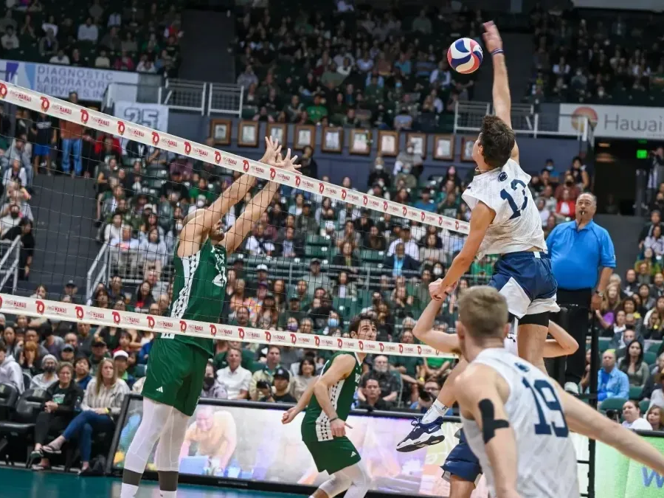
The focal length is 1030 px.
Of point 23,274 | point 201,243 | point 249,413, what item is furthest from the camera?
point 23,274

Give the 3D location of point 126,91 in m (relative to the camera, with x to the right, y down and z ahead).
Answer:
(-5.33, -4.10, 26.82)

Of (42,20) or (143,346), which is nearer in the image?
(143,346)

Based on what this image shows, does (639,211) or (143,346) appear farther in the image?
(639,211)

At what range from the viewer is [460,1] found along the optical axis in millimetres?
34094

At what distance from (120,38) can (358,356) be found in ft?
75.1

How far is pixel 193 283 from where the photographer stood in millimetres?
8324

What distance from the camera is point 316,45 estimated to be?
31549mm

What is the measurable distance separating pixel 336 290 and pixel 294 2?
68.8 feet

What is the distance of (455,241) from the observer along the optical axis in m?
17.5

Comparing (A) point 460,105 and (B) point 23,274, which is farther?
(A) point 460,105

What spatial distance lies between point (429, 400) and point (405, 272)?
1.98 meters

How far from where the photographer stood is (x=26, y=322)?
17039mm

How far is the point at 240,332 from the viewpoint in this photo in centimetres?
859

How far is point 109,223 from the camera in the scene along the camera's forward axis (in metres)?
16.6

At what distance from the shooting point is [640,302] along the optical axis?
18.6 meters

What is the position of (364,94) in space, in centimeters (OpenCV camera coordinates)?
(91, -441, 2919)

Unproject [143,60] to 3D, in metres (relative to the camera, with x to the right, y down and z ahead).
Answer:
(-5.46, -5.45, 29.92)

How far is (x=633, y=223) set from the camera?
83.2 feet

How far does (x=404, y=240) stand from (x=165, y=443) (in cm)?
946

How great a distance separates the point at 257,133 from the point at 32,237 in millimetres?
8714

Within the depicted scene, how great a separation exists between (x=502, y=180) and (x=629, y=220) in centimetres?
1932

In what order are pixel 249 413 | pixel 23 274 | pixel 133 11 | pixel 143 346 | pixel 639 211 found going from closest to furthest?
pixel 249 413 → pixel 143 346 → pixel 23 274 → pixel 639 211 → pixel 133 11
